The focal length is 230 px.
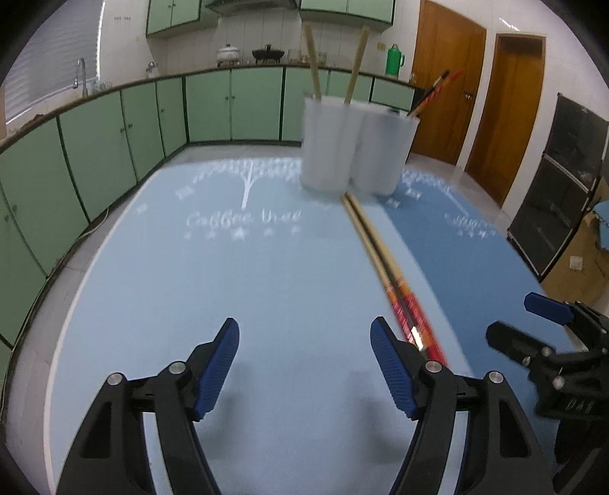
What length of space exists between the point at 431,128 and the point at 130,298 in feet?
9.711

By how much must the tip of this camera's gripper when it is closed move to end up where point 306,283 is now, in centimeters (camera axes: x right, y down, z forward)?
(0.2, -1.5, 6.1)

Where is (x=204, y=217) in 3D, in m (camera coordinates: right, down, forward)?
(-0.113, -0.046, 0.244)

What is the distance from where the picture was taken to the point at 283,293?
7.17 inches

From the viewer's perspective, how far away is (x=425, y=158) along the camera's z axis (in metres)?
2.261

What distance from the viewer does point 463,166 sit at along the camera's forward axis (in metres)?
2.278

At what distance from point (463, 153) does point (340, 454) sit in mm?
3209

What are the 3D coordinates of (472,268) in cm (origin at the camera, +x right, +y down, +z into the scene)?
(19.7, 1.1, 22.3)

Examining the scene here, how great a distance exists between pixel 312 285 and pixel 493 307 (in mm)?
195

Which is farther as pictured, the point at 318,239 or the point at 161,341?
the point at 318,239

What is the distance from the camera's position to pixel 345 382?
5.28 inches

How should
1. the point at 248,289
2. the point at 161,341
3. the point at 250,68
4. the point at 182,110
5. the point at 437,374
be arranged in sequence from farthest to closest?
the point at 182,110 > the point at 250,68 > the point at 248,289 > the point at 161,341 > the point at 437,374

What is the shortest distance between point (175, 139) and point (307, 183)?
201.8 cm

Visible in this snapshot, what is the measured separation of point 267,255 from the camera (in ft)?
0.689

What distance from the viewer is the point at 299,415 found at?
0.383ft

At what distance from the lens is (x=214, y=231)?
8.99 inches

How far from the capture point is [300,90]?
5.125ft

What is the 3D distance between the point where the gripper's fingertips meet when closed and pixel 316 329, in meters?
0.036

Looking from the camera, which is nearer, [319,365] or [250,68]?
[319,365]

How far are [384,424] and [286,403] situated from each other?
6.3cm

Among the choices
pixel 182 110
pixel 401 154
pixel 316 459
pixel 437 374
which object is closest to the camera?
pixel 437 374

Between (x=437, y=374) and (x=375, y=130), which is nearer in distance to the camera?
(x=437, y=374)

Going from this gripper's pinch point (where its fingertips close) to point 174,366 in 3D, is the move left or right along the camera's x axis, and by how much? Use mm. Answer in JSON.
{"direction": "left", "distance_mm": 48}

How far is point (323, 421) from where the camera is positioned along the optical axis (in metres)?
0.115

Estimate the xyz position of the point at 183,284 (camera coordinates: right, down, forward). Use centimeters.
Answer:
(-10.2, 2.2, 17.7)

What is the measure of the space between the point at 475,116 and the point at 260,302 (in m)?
3.139

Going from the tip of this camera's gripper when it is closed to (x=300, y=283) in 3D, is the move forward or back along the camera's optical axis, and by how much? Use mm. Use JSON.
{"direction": "forward", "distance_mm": 60}
